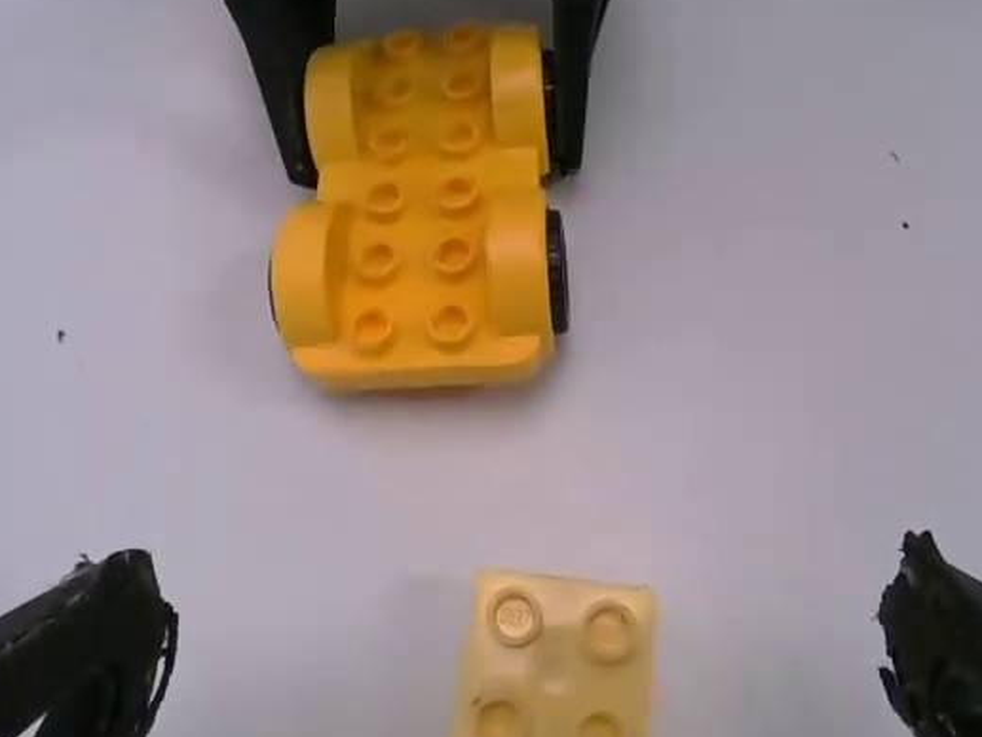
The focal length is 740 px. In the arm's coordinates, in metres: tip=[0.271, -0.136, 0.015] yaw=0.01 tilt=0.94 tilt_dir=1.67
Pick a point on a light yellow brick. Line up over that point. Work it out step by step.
Light yellow brick: pixel (557, 673)
Where the gripper would land: (546, 625)
Offset right in the picture ≈ 0.002 m
Offset up in the picture ≈ -0.007 m
Picture right, in the arm's axes = (cos(yaw), sin(yaw)) = (cos(0.01), sin(0.01)) = (1.000, 0.010)
Picture up, in the arm's axes = (-sin(yaw), cos(yaw)) = (-0.010, 1.000)
Move = offset right × picture right + offset up × picture up = 0.002 × (1.000, 0.010) + (-0.007) × (-0.010, 1.000) = (0.002, -0.007) m
Goal = tip + move = (0.271, -0.136) + (0.002, -0.007) = (0.273, -0.143) m
Length of the move = √(0.002² + (-0.007)²) = 0.007 m
Lined up already (within 0.02 m)? 0.007 < 0.02, so yes
